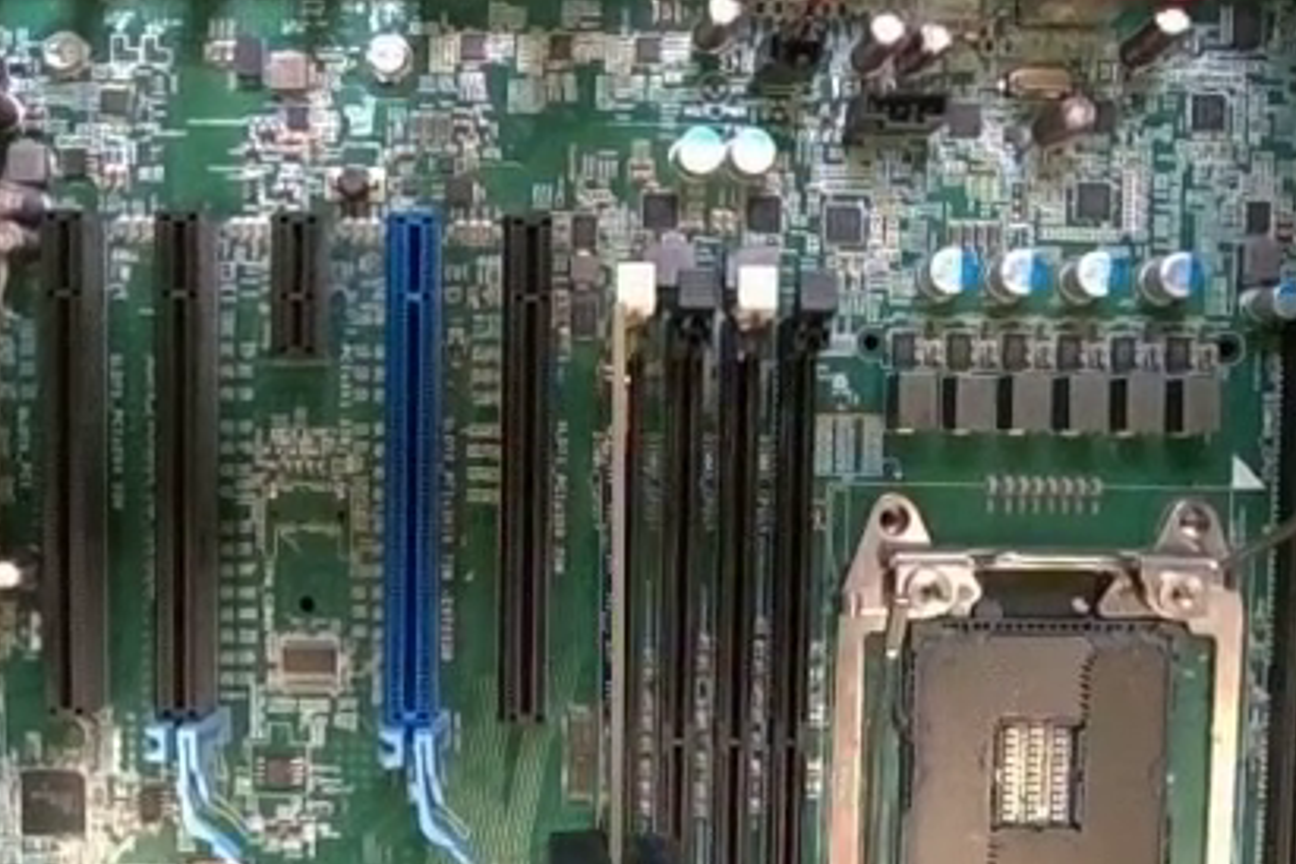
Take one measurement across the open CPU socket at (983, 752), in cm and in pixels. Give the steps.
Real size ≈ 7.6 cm
Edges: (835, 750), (1238, 758)
Size in the image = √((1238 - 835)² + (758 - 750)²) = 403 px
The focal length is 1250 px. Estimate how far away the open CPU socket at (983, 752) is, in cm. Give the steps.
Distance from the camera = focal length × real size / size in the image = 1250 × 7.6 / 403 = 23.6 cm
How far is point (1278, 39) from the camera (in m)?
0.224
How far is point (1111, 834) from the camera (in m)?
0.229
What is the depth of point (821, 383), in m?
0.225
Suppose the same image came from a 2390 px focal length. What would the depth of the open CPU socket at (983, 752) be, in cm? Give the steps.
Distance from the camera = focal length × real size / size in the image = 2390 × 7.6 / 403 = 45.1 cm
